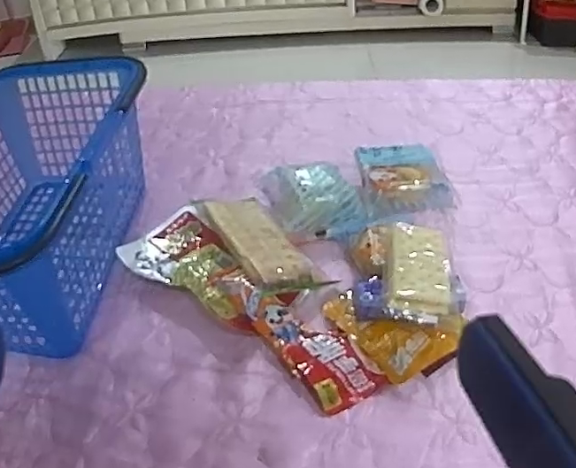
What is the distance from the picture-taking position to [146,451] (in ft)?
1.017

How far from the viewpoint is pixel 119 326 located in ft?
1.254

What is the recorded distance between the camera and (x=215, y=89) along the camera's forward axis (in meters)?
0.636

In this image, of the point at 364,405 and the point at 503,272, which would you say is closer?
the point at 364,405

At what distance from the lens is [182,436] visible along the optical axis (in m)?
0.317

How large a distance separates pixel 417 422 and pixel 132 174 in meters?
0.300

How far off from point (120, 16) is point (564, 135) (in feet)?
5.015

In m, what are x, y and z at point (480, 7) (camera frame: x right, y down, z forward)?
(0.653, -0.722, 1.605)

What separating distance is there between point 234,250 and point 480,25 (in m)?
1.578

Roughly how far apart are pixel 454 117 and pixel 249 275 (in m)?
0.314

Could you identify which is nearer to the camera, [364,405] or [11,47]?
[364,405]

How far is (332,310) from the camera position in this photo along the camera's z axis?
14.92 inches

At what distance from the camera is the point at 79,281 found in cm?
35.1

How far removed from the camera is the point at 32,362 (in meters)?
0.356

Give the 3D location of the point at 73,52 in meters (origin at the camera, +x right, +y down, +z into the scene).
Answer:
(-0.767, -0.643, 1.766)

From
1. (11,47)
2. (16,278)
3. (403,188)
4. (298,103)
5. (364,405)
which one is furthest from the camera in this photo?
(11,47)

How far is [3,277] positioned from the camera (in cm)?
28.2

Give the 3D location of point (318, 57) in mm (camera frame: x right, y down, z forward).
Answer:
(98, -539, 1605)

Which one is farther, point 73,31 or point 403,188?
point 73,31

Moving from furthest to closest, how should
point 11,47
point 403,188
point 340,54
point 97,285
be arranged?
point 11,47
point 340,54
point 403,188
point 97,285

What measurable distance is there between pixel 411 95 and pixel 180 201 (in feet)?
0.971

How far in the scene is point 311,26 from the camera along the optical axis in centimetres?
165.8

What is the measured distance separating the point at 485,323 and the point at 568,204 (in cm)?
41.3
